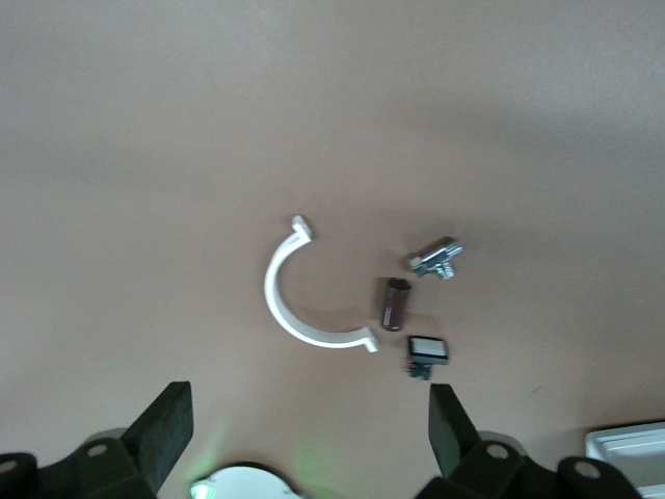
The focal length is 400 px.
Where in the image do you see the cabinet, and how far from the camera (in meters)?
(629, 445), 0.557 meters

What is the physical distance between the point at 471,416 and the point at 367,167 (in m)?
0.399

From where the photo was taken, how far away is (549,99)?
400mm

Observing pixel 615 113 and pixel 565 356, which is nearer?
pixel 615 113

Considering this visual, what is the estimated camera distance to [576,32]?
0.375m

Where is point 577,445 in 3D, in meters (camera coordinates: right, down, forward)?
(0.365, 0.289, 0.603)

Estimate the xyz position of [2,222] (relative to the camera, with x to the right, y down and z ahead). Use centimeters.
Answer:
(-41.1, -3.8, 49.3)

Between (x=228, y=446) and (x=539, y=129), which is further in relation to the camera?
(x=228, y=446)

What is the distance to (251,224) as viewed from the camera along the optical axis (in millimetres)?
476

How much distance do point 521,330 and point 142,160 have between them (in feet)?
1.655

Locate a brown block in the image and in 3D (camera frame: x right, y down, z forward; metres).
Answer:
[395, 305], at (0.072, 0.062, 0.486)

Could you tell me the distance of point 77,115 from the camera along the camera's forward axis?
432 mm

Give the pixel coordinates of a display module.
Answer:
[428,350]

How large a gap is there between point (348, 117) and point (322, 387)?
14.59 inches

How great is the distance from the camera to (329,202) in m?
0.459

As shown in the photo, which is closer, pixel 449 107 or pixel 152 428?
pixel 152 428

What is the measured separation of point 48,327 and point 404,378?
0.504m

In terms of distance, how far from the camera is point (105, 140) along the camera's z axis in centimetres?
44.2

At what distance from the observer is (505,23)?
1.229ft

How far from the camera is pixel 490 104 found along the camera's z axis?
0.405 meters
